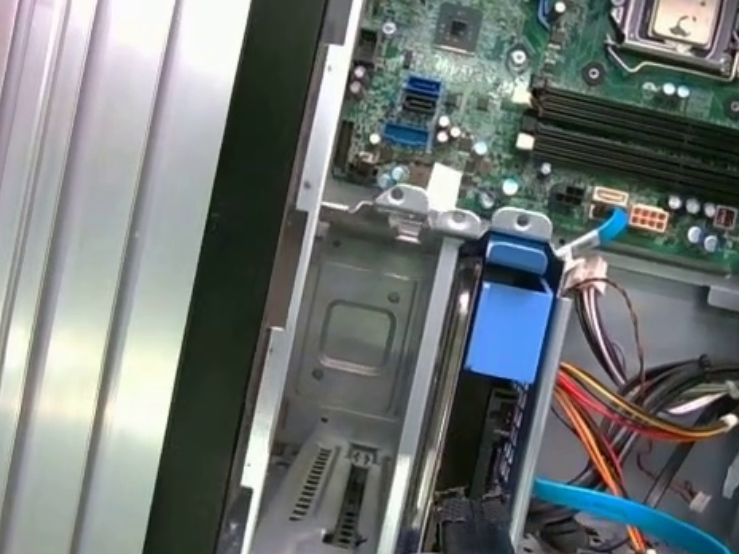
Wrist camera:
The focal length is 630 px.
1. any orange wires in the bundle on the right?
Yes, some of the wires there are orange.
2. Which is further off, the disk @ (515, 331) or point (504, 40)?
point (504, 40)
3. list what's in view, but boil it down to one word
Electronics
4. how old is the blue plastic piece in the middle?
Can't tell from a photo.
